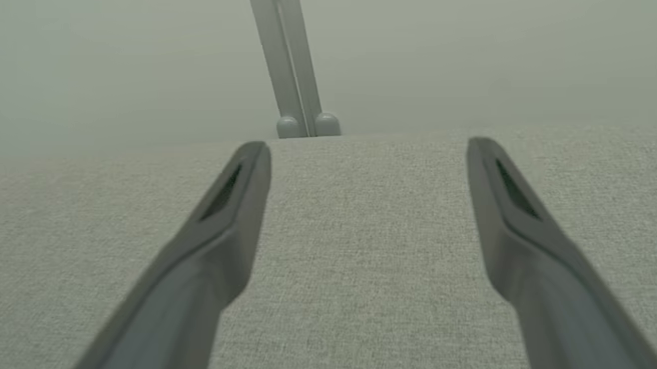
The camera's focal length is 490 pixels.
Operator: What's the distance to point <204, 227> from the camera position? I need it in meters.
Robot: It's about 0.090 meters away.
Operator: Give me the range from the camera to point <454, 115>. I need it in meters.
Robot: That's 0.782 meters.
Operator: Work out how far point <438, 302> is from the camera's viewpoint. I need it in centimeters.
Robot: Approximately 28.2 centimeters.
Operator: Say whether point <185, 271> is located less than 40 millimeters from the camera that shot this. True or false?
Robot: false
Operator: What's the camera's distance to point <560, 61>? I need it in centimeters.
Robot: The depth is 70.1 centimeters.
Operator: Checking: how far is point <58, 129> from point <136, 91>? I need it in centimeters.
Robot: It comes to 19.8 centimeters.
